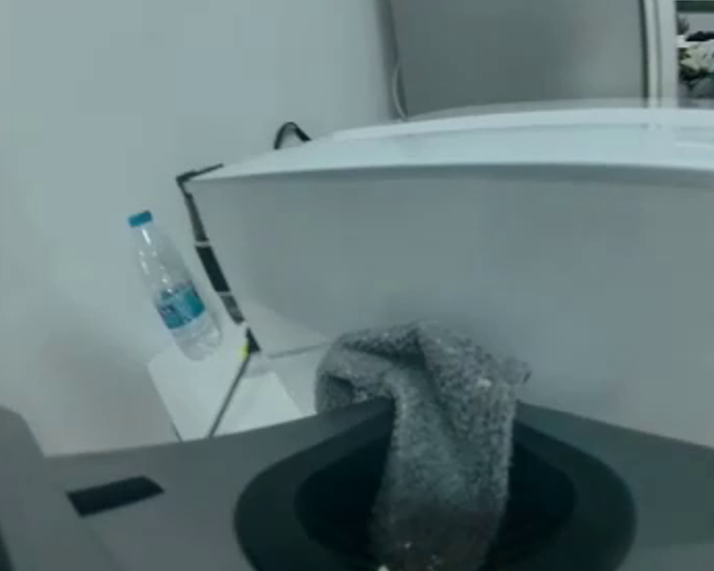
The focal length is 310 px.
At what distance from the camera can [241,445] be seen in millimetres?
78

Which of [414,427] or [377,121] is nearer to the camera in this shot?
[414,427]

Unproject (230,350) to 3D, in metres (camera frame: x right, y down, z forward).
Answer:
(-0.216, 0.112, 0.544)

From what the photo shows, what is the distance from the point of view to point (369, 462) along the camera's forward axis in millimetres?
86

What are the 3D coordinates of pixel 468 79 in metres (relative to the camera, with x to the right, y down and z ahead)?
(0.211, -0.423, 0.527)

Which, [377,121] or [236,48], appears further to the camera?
[377,121]

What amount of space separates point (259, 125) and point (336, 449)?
24.77 inches

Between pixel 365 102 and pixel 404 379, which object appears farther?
pixel 365 102

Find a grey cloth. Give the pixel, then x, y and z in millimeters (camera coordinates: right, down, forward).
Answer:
[439,431], at (22, 44, 87)

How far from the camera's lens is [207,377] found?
50.8 cm

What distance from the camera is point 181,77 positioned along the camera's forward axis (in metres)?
0.461

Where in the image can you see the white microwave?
[650, 274]

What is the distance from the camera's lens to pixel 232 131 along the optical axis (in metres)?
0.543

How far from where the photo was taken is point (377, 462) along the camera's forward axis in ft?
0.289

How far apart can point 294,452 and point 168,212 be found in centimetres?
55.9

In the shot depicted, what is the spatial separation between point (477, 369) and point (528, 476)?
0.034m

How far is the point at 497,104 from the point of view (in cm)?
51.5

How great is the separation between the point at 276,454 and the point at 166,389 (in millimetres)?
547

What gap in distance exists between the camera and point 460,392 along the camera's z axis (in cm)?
8.5
